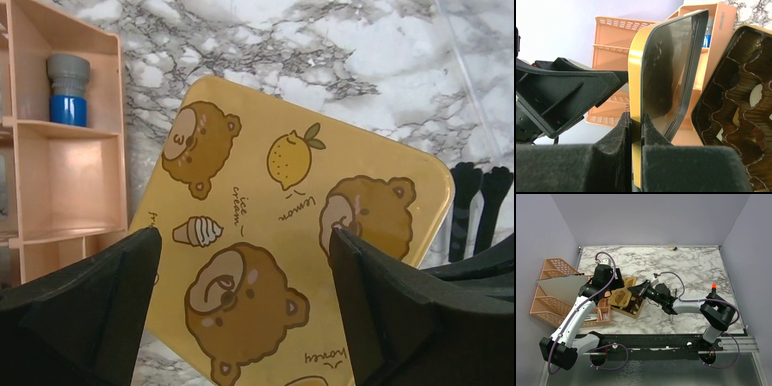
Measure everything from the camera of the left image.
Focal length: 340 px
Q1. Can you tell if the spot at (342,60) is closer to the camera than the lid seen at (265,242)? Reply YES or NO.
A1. NO

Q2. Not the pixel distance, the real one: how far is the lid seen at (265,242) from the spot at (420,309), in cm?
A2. 13.9 cm

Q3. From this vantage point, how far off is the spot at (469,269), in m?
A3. 0.184 m

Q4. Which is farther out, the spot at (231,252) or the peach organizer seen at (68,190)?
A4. The peach organizer seen at (68,190)

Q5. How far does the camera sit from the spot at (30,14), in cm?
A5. 24.1 cm

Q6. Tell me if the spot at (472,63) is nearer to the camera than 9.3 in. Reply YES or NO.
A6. NO

